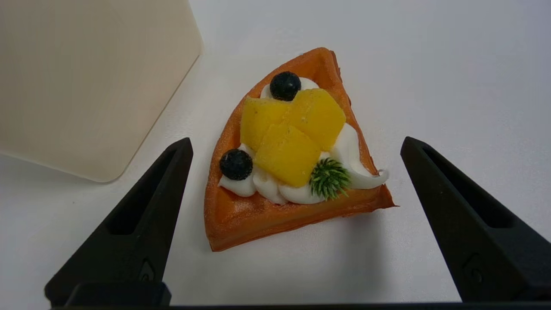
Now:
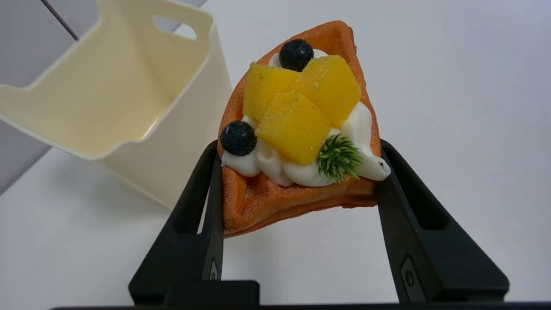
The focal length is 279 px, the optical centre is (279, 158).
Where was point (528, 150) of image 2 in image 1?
out of view
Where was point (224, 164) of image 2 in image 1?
on the gripper
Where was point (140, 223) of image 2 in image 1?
[47, 200]
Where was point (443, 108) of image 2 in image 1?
[520, 18]
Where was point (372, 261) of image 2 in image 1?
[412, 259]
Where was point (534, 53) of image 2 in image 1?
out of view
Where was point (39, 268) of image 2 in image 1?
out of view
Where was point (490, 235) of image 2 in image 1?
out of view
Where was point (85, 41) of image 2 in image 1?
out of view
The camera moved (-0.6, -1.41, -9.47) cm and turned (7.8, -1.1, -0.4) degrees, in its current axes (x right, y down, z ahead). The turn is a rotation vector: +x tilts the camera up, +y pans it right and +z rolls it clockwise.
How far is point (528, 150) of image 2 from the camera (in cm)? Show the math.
Same point in image 1: out of view, so can't triangulate
Depth: about 25.5 cm
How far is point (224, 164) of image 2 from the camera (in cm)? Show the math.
Same point in image 1: it moves with the camera, so can't triangulate
Depth: about 10.9 cm
